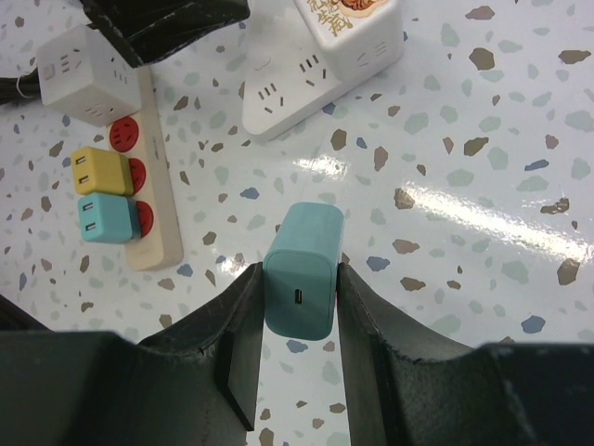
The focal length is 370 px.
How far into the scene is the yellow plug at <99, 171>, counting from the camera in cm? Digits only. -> 31.9
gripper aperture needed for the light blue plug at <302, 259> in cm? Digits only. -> 2.6
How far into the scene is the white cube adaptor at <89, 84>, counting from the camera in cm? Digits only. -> 30.6
